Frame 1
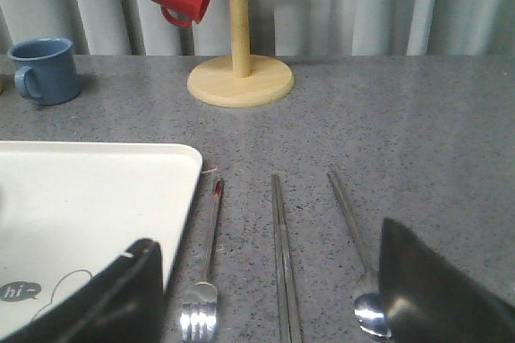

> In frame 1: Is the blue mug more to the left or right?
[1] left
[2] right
[1] left
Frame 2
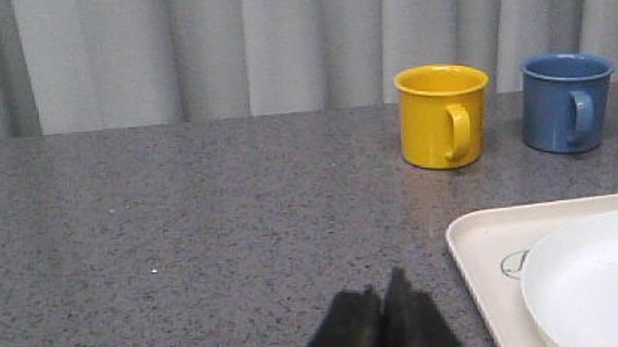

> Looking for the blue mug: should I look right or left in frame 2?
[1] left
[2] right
[2] right
